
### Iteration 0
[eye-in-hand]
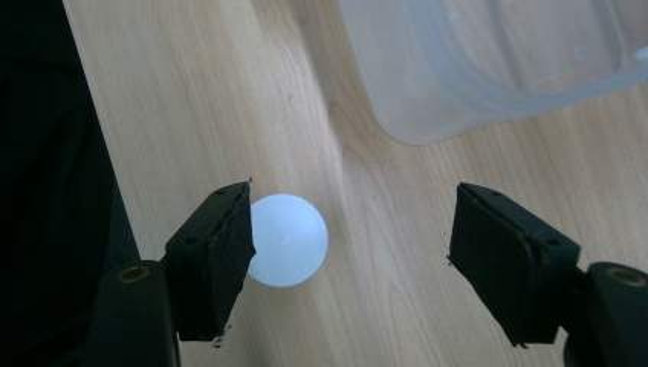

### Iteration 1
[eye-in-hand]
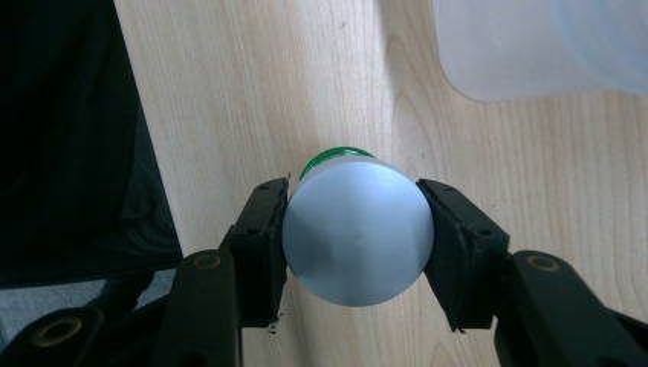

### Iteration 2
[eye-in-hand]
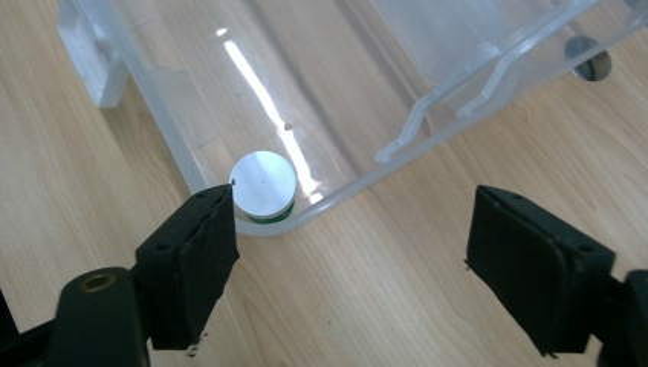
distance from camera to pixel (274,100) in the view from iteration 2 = 27.4 centimeters

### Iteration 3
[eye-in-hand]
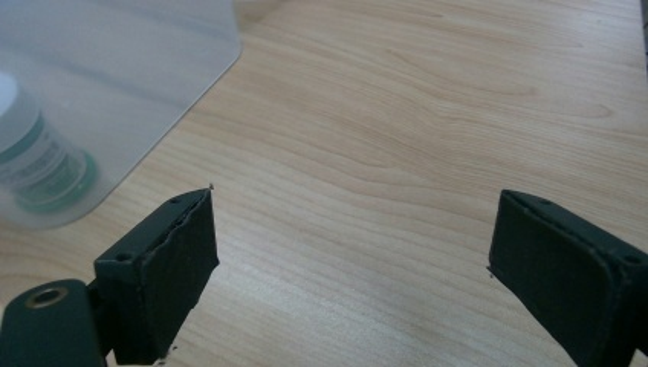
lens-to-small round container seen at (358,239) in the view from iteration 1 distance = 8.2 centimeters
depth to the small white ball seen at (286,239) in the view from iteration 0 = 14.5 centimeters
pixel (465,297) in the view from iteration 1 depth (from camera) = 7.2 centimeters
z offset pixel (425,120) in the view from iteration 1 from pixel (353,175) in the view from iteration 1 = 9.6 centimeters
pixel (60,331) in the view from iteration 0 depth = 27.7 centimeters
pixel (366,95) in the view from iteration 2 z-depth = 28.5 centimeters
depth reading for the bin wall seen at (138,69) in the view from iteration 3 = 22.7 centimeters
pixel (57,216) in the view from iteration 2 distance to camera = 23.6 centimeters
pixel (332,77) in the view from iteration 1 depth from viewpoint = 17.3 centimeters
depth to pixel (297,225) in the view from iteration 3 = 16.1 centimeters
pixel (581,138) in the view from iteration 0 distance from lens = 21.8 centimeters
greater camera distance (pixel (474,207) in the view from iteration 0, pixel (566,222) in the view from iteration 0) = Pixel (566,222) in the view from iteration 0
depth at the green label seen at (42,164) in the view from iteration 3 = 14.7 centimeters
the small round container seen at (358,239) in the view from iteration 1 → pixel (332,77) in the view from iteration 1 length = 11.4 centimeters
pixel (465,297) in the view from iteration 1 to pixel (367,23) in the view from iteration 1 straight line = 14.4 centimeters
